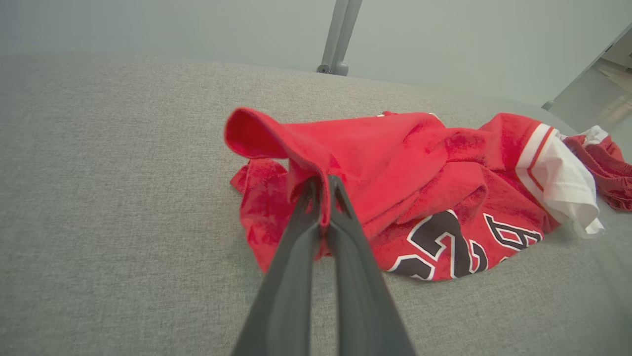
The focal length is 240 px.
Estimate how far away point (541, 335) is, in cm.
18.9
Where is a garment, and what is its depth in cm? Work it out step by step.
Pixel: (459, 192)
Endpoints: (411, 276), (414, 113)
Size in the image = √((414 - 411)² + (276 - 113)²) = 163 px
Physical size ≈ 13.2 cm
Depth = focal length × physical size / size in the image = 240 × 13.2 / 163 = 19.4 cm
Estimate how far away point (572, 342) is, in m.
0.19
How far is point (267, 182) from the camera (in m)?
0.18
